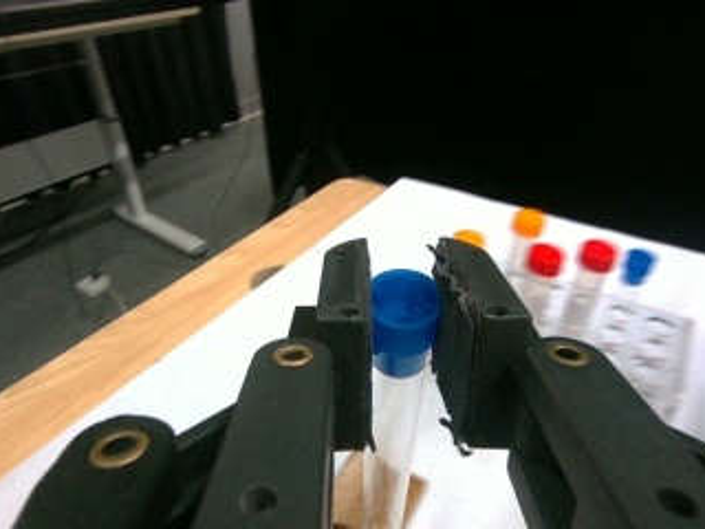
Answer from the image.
Length of the straight line joining the spot at pixel 340,91 and the blue-capped tube @ 402,364?
(A) 3 feet (B) 5 feet (C) 2 feet (D) 1 foot
Answer: B
Give me the range from the camera to the spot at pixel 340,91.
(A) 5 feet (B) 9 feet
Answer: A
Tell me how far into the scene the spot at pixel 338,34 sits, measured from the camera.
(A) 2 feet (B) 4 feet (C) 1 foot (D) 7 feet
Answer: B
Give me the depth of the spot at pixel 135,78.
(A) 7 feet (B) 3 feet
Answer: A
depth check: the blue-capped tube @ 402,364 vs the spot at pixel 128,389, which is farther
(A) the blue-capped tube @ 402,364 (B) the spot at pixel 128,389
Answer: B
